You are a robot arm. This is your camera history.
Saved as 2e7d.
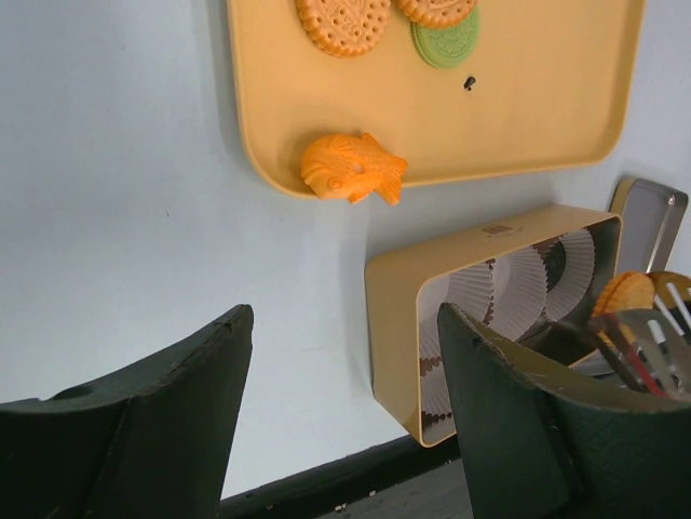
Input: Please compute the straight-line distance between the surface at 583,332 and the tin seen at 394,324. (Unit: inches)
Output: They're about 7.5 inches apart.
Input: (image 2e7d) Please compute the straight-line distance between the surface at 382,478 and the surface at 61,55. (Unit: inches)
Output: 12.8 inches
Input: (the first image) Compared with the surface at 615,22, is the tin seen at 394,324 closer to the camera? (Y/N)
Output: Y
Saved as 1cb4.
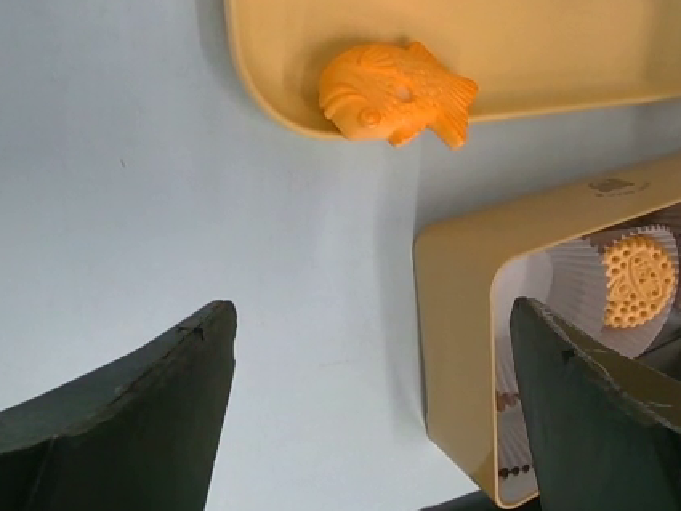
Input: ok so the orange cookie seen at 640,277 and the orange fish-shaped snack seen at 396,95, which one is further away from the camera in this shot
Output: I'd go with the orange cookie.
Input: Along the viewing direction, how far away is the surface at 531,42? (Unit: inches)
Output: The surface at 531,42 sits about 9.8 inches away.
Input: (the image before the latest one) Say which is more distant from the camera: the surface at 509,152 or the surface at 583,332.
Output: The farther one is the surface at 583,332.
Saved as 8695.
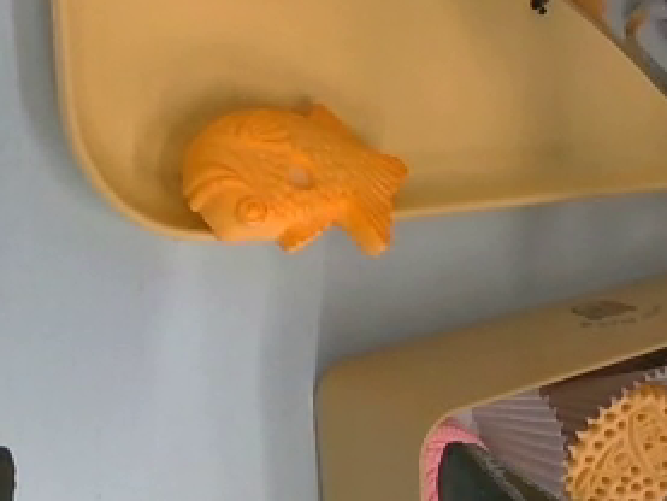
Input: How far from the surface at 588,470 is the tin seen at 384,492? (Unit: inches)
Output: Estimated: 3.7 inches.
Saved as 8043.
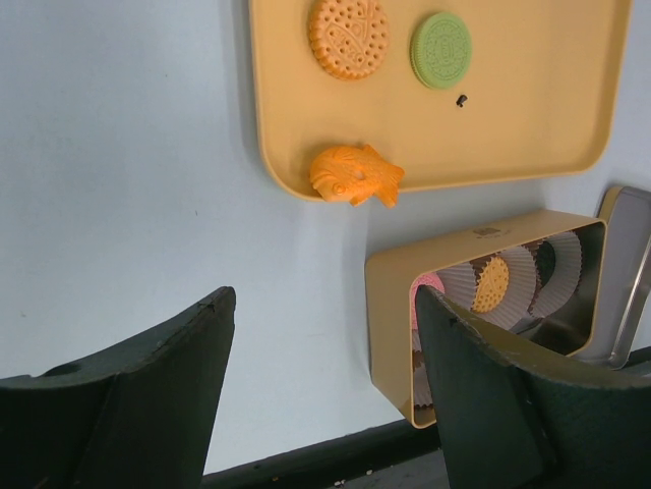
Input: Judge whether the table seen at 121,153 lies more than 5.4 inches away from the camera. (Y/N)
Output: Y
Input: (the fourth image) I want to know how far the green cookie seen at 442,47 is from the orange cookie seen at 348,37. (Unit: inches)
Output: They're about 2.8 inches apart.
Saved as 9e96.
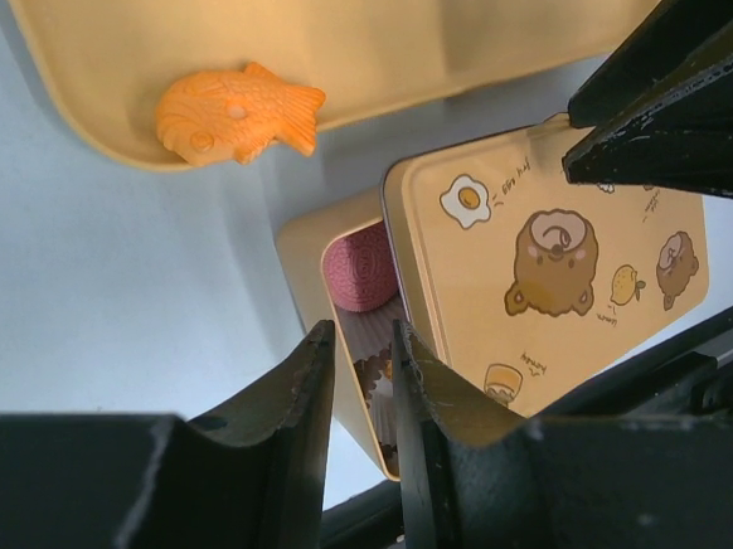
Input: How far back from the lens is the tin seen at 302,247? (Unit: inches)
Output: 7.4 inches from the camera.
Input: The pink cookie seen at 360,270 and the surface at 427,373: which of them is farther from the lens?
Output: Looks like the pink cookie seen at 360,270.
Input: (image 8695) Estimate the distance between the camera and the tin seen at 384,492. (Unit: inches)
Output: Somewhere near 9.7 inches.
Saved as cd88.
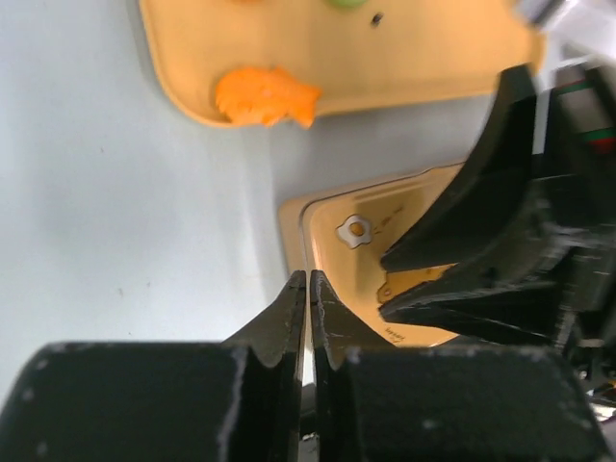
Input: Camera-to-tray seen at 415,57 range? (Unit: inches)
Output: Close to 10.6 inches.
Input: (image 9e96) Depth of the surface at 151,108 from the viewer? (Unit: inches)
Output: It's 7.0 inches away.
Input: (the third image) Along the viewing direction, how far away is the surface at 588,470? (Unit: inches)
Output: Close to 12.2 inches.
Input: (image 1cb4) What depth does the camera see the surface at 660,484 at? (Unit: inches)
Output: Maybe 2.7 inches.
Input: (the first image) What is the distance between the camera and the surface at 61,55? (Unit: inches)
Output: Estimated at 6.2 inches.
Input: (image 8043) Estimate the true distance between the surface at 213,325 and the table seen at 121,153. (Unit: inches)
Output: Somewhere around 4.7 inches.
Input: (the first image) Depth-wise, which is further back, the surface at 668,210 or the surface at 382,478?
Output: The surface at 668,210 is more distant.
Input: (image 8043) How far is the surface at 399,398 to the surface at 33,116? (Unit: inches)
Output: The distance is about 10.2 inches.
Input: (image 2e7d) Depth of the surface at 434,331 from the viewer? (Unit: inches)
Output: That's 10.9 inches.
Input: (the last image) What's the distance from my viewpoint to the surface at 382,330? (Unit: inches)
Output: About 9.2 inches.
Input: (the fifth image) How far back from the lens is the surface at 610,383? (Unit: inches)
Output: I'd estimate 14.1 inches.
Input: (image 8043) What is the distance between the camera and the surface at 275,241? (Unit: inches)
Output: I'd estimate 9.5 inches.
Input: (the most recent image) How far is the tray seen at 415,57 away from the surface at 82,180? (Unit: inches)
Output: 9.1 inches or so.
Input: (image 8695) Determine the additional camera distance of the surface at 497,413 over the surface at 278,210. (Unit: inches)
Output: It's 2.6 inches deeper.
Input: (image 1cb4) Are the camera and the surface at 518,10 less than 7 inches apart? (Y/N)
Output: N
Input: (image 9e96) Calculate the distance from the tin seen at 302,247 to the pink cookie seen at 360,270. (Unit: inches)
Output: approx 1.4 inches
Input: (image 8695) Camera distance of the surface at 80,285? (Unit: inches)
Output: I'd say 9.0 inches.
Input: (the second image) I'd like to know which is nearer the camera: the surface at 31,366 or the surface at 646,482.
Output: It looks like the surface at 646,482 is nearer.
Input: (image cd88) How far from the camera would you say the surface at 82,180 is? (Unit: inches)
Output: Around 7.7 inches.
